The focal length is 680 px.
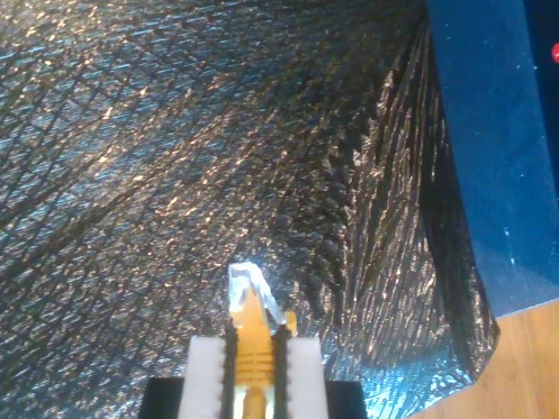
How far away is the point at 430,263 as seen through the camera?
34.6 cm

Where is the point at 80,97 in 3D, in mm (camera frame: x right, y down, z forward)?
(-86, -49, 296)

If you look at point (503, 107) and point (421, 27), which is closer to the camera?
point (421, 27)

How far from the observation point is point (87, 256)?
0.978ft

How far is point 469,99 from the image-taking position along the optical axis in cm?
39.5

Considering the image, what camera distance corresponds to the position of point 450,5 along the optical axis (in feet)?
1.269

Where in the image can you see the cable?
[251, 361]

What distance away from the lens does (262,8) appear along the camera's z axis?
0.319 m

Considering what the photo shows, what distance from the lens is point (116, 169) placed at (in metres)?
0.302

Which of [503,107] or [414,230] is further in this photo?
[503,107]

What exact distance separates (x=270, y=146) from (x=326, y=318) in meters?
0.086

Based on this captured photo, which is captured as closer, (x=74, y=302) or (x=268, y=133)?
(x=74, y=302)

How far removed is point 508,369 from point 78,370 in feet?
3.994

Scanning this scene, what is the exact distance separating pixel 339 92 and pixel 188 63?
0.074m

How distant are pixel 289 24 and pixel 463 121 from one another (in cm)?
12.8

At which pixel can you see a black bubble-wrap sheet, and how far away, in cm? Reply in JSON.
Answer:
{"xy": [119, 164], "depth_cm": 30.2}

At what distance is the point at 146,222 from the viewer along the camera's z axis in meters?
0.305

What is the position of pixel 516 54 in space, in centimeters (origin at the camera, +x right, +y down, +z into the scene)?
(13.7, -9.0, 40.3)

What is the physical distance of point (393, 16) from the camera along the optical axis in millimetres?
341
